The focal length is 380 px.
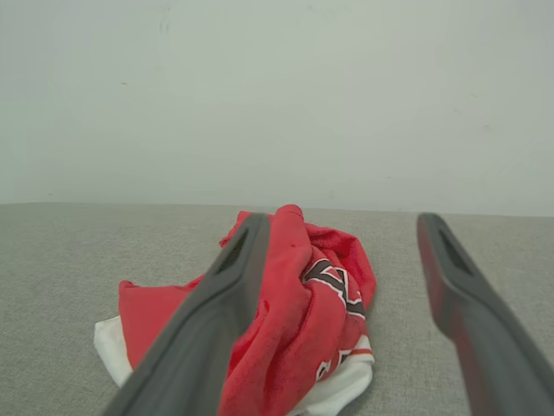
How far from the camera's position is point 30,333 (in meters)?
0.342

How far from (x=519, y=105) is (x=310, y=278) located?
50.3cm

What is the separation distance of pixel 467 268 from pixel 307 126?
0.610 m

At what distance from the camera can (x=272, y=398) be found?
194 mm

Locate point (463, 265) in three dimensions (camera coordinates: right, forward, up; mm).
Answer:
(43, 81, -13)

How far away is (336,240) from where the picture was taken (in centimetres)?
36.2

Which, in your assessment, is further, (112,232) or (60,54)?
(60,54)

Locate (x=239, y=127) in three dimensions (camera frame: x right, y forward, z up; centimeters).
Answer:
(-6.7, 70.9, 14.8)

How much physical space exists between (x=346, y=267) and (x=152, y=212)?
1.060ft

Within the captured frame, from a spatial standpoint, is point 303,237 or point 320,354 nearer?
point 320,354

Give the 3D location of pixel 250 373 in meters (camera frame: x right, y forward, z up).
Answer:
(-0.012, 0.185, -0.080)

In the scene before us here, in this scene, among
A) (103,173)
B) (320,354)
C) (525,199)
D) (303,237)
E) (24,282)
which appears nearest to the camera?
(320,354)

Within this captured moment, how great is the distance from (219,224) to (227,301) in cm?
41.8

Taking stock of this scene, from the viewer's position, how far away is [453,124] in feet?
1.924

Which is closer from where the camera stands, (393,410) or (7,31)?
(393,410)

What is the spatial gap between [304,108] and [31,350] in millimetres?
500

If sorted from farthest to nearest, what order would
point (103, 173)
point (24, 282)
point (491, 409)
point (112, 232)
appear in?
1. point (103, 173)
2. point (112, 232)
3. point (24, 282)
4. point (491, 409)

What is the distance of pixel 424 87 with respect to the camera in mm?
577

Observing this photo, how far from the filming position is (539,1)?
0.476 meters

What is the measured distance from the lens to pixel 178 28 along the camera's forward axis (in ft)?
2.195

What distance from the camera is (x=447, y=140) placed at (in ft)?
1.965

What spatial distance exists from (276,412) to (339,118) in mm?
531

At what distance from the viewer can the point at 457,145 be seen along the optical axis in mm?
598
